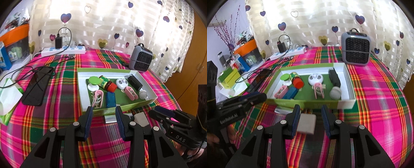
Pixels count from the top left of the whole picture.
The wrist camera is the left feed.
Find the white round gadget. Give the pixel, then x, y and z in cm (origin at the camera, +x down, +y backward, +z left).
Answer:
(121, 83), at (-1.4, -25.0, -5.9)

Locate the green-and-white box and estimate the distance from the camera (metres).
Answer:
[154, 98], 0.213 metres

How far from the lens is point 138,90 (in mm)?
267

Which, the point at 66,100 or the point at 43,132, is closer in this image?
the point at 43,132

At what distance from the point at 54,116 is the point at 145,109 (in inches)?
9.91

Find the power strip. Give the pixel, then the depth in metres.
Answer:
(74,51), 0.370 metres

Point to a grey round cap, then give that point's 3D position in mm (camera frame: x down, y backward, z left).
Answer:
(143, 94), at (22, -234, -128)

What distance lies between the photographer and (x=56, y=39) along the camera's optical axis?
0.986ft

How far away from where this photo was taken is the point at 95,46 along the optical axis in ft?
1.594

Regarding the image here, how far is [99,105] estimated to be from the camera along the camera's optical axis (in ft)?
0.633

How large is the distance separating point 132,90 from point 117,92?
48mm

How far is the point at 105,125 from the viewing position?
0.537 ft

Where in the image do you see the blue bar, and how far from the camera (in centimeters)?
(111, 99), 19.7 centimeters

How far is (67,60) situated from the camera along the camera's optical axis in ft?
1.041

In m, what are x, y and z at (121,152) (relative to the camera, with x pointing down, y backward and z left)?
(0.135, -0.123, -0.039)

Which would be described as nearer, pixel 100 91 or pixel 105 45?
pixel 100 91

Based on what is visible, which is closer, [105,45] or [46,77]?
[46,77]

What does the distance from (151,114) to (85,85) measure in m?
0.190

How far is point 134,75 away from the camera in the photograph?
32.5 cm

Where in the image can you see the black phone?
(37,86)

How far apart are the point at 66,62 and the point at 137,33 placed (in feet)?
1.740

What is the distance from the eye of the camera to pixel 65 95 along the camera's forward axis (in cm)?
19.4

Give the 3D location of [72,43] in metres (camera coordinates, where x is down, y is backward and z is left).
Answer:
(-0.249, -0.375, 0.171)
